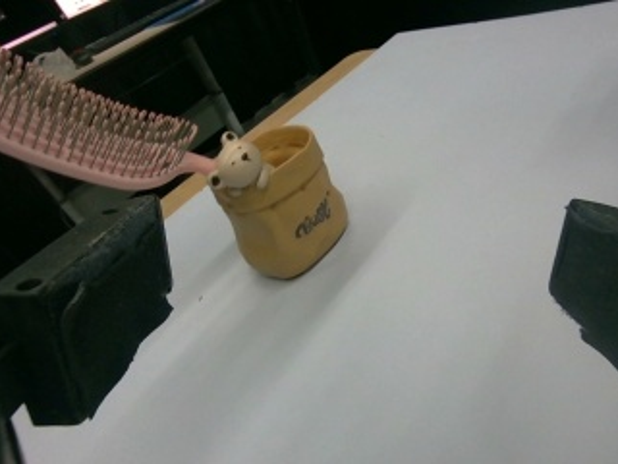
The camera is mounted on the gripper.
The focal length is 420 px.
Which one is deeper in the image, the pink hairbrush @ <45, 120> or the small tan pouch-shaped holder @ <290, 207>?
small tan pouch-shaped holder

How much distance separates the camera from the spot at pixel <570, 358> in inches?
7.1

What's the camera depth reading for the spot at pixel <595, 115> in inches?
12.0

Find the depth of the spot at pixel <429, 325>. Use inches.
8.8

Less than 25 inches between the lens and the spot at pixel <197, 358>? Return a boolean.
True

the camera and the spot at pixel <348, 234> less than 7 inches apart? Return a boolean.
False

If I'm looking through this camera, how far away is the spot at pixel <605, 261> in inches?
2.9

